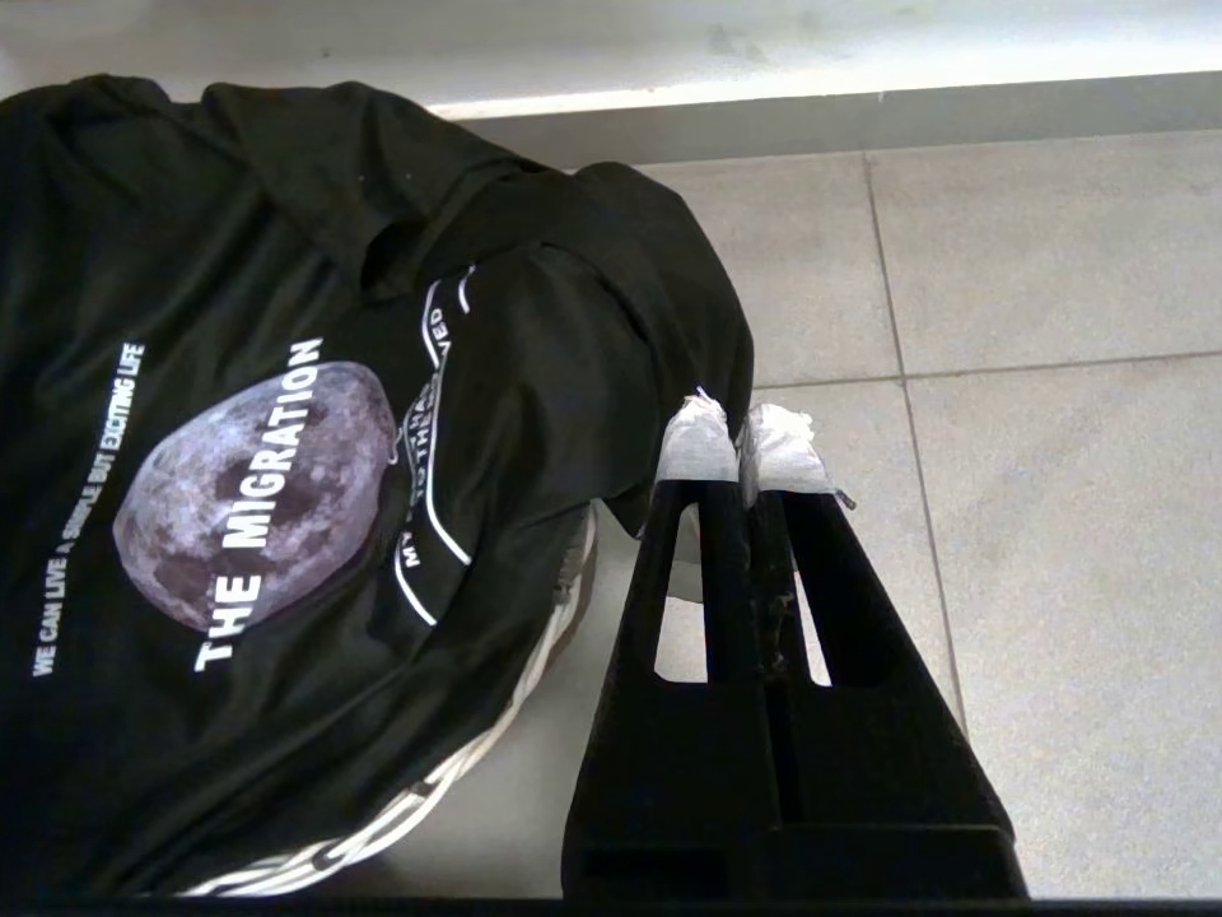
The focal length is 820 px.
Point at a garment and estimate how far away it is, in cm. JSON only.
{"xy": [285, 345], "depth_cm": 38.4}
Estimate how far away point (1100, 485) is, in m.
0.662
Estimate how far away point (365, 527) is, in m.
0.314
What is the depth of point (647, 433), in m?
0.261
